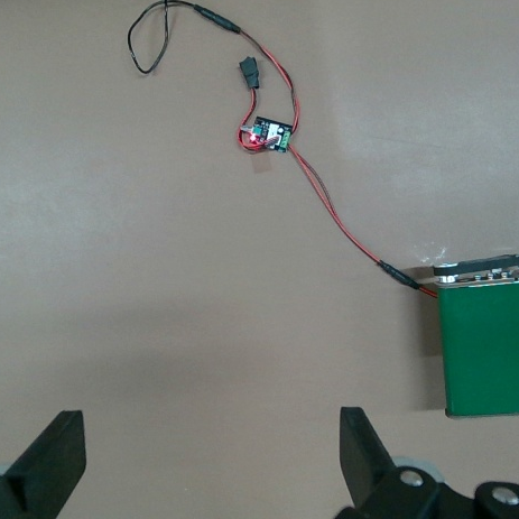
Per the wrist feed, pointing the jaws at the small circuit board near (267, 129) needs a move up.
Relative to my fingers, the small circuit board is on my right.
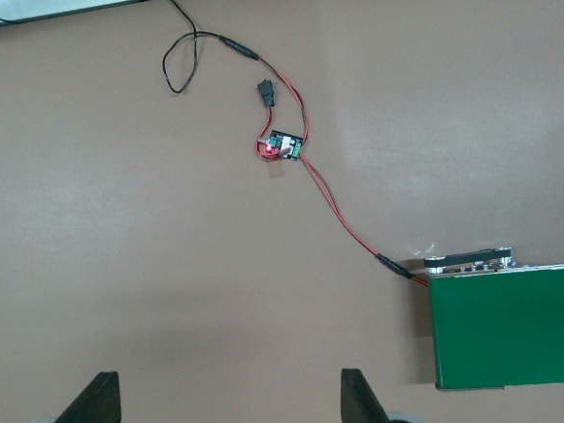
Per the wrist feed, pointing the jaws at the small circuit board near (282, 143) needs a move up.
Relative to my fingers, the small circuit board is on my right.
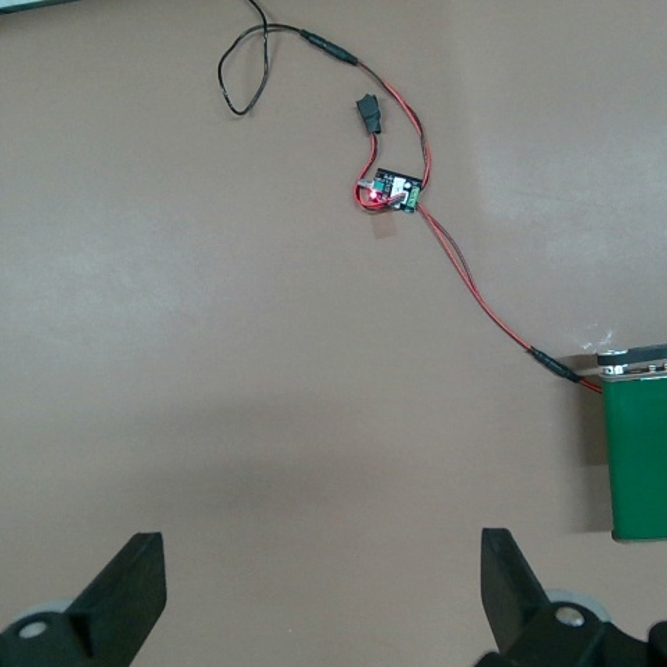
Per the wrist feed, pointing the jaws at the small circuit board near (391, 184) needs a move up.
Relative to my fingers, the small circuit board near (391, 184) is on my right.
